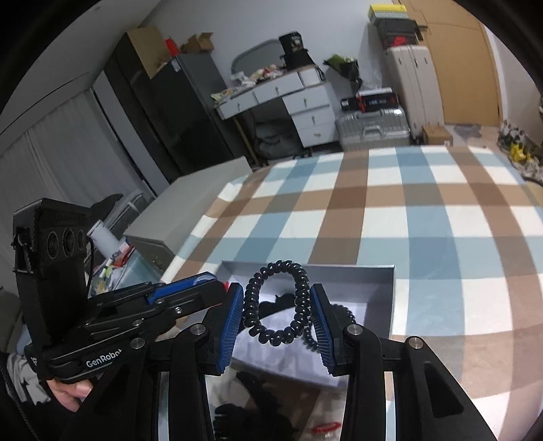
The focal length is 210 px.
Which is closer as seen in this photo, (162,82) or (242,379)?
(242,379)

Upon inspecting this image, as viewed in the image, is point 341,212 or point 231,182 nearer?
point 341,212

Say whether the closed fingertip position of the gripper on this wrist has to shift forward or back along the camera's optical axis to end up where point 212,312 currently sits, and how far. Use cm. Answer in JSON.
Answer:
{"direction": "back", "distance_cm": 4.0}

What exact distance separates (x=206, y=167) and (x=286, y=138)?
0.935 metres

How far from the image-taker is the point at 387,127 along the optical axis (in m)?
1.024

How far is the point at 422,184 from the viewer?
27.8 cm

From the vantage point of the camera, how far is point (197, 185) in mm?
584

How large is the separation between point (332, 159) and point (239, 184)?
9.77 inches

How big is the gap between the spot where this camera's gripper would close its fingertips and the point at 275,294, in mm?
115

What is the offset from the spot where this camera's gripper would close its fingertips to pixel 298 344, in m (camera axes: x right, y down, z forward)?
(0.020, 0.071, 0.056)

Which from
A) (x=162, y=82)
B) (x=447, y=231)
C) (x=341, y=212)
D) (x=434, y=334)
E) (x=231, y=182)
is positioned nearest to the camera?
(x=434, y=334)

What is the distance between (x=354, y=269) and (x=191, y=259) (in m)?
0.324

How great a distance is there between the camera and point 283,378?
0.542 feet

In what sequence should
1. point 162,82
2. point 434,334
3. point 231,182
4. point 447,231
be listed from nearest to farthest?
point 434,334 < point 447,231 < point 231,182 < point 162,82

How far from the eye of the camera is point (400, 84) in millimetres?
931

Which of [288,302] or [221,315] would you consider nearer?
[221,315]

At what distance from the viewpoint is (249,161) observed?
2.010 m

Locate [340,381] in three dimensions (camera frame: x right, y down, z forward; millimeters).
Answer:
(55, 127, 143)

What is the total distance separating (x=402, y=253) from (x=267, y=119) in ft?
6.831

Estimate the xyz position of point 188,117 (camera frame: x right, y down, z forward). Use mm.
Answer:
(-870, -1151, 1676)

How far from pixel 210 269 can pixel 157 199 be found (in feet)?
1.876

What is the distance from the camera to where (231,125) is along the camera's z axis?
1.807m

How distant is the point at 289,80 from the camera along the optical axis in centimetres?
121.2

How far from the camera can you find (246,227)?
1.268 feet

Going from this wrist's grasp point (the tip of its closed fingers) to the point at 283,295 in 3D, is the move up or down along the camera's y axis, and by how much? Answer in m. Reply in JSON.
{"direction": "down", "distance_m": 0.031}

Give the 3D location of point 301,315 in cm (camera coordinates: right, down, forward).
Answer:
(1.4, 4.5, 11.0)

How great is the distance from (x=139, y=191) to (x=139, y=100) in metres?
1.321
